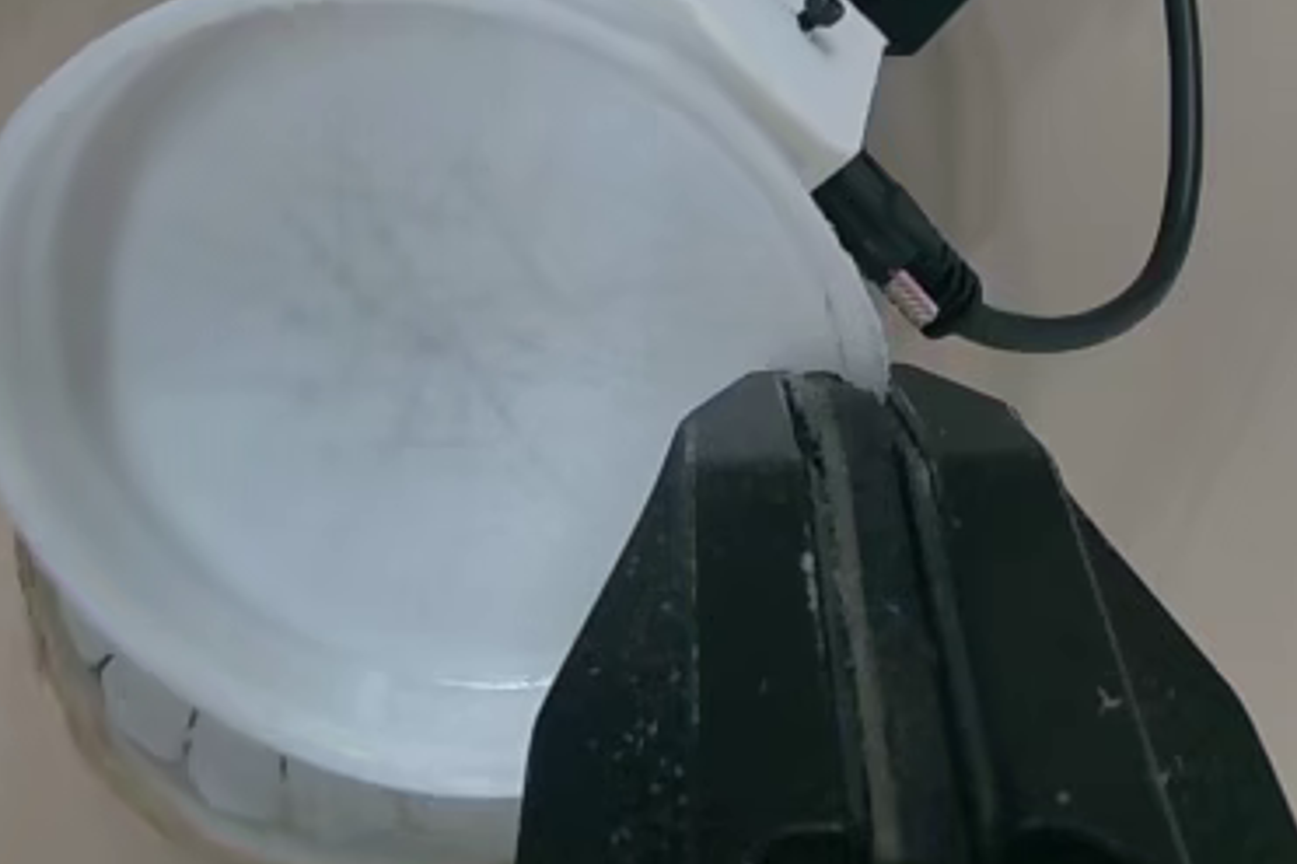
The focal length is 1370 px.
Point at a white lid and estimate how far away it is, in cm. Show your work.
Pixel: (358, 271)
Opposite edges: (105, 633), (637, 35)
Apparent size = sqrt((637 - 105)**2 + (633 - 35)**2) = 800 px
Physical size ~ 6.1 cm
Depth = focal length * physical size / apparent size = 1370 * 6.1 / 800 = 10.4 cm
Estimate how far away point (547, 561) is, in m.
0.111
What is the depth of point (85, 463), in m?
0.103
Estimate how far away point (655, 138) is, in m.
0.101
